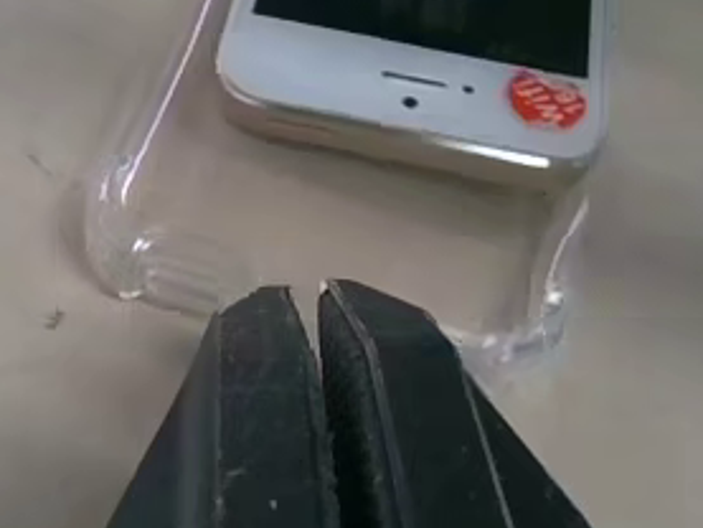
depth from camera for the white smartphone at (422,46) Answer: 0.14 m
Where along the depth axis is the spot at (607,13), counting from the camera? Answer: 0.16 m
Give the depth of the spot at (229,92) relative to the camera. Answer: 0.14 m
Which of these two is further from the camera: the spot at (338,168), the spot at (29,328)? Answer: the spot at (338,168)
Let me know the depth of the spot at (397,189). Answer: 0.14 m
